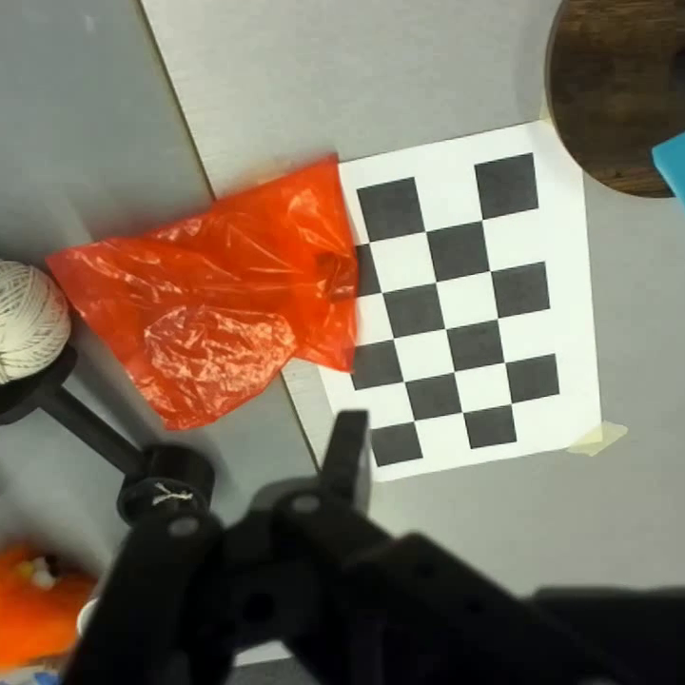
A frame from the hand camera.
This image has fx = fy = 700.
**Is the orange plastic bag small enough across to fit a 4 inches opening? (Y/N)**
N.

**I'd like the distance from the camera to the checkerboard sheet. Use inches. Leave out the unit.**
20.6

